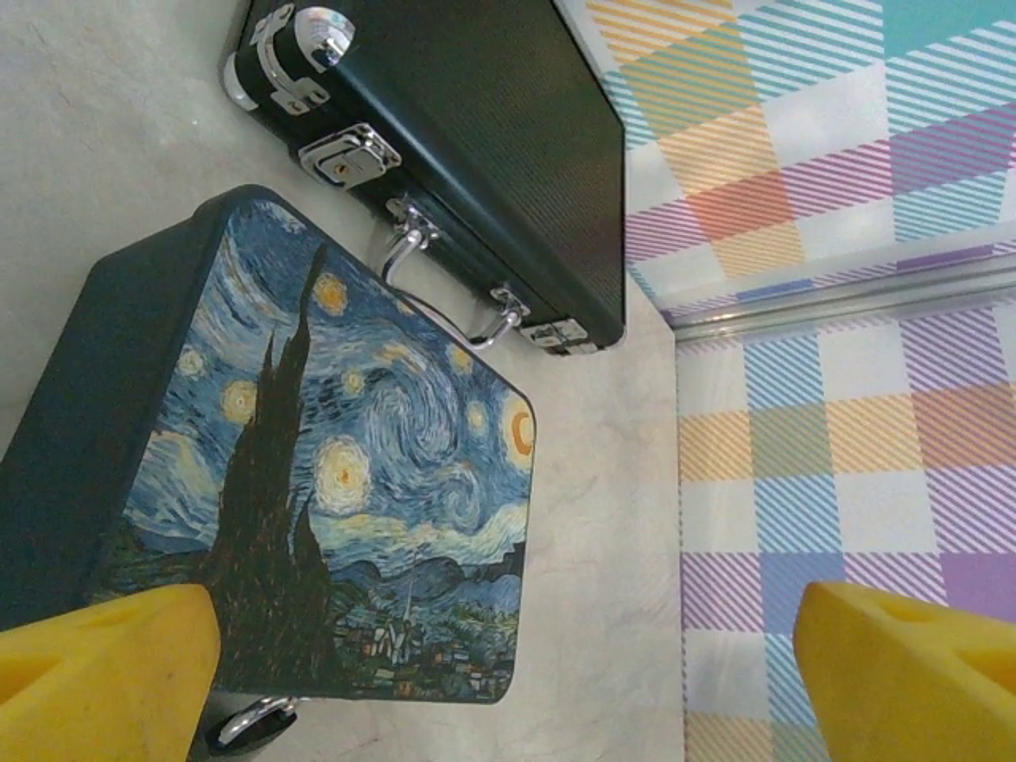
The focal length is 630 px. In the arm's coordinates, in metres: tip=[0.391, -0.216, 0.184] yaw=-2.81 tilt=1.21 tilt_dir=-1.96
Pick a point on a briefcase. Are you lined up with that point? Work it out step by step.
Briefcase: at (251, 424)
Spot straight below the gripper: (154, 612)
Error right in the picture ≈ 0.018 m
Error up in the picture ≈ 0.045 m
Picture right, in the arm's axes = (cos(yaw), sin(yaw)) = (cos(-2.81), sin(-2.81)) = (-0.946, -0.326)
Picture up, in the arm's axes = (-sin(yaw), cos(yaw)) = (0.326, -0.946)
Move = error right · picture right + error up · picture up = 0.018 · (-0.946, -0.326) + 0.045 · (0.326, -0.946) = (-0.002, -0.048) m
New position = tip + move = (0.391, -0.216) + (-0.002, -0.048) = (0.389, -0.264) m
Length of the move = √((-0.002)² + (-0.048)²) = 0.048 m
Lined up (within 0.02 m)? 0.048 ≥ 0.02, so no
